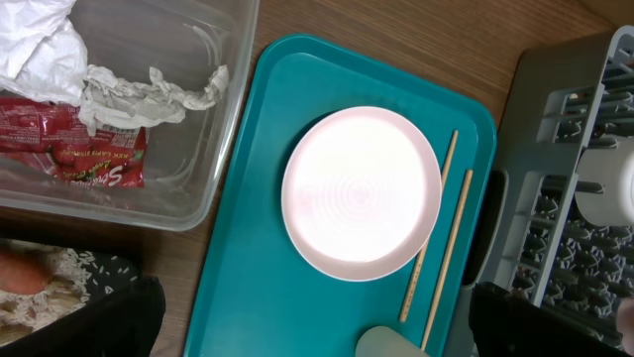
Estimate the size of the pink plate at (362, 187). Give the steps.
True span ~ 18.4 cm
Opposite edges: (361, 107), (361, 280)
Apparent span = 280 - 107 = 173 px
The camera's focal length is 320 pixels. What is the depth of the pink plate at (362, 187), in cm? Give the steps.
Depth = focal length * true span / apparent span = 320 * 18.4 / 173 = 34.0 cm
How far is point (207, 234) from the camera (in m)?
0.317
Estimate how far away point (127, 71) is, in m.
0.281
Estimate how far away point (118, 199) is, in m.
0.259
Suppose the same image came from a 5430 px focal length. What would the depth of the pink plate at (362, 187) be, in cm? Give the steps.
Depth = focal length * true span / apparent span = 5430 * 18.4 / 173 = 577.5 cm
